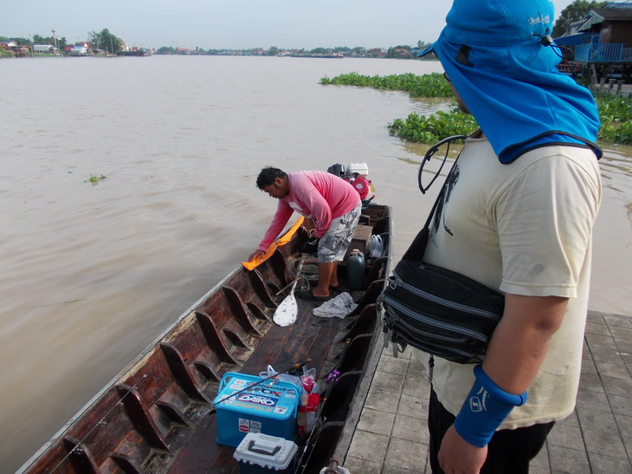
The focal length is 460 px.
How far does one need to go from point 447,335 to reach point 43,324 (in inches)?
242

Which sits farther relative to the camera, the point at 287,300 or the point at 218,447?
the point at 287,300

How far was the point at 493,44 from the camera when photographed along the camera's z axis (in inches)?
47.9

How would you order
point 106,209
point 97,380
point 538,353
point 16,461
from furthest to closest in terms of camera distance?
point 106,209, point 97,380, point 16,461, point 538,353

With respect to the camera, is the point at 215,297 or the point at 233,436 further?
the point at 215,297

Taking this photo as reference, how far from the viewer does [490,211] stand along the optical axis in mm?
1204

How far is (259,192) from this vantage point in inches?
457

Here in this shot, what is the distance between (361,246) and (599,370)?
318 centimetres

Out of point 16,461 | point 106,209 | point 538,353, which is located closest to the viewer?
point 538,353

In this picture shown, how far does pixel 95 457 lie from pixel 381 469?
1806 mm

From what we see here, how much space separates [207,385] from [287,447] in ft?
5.03

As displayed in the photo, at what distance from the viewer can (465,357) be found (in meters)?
1.33

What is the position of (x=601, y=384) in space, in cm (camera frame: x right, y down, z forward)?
(218, 113, 354)

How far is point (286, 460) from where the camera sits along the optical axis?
2.63 meters

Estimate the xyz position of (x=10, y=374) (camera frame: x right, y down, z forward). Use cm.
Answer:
(-335, 151, 508)

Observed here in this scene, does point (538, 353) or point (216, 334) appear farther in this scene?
point (216, 334)

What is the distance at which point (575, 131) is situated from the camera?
114 cm

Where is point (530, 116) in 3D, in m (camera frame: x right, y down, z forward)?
(0.53, -0.30, 1.14)

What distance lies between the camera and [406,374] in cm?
359

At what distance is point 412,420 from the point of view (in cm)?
311

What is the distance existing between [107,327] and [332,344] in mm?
3174

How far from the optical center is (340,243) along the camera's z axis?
18.2 feet

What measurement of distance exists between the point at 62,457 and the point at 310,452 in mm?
1468
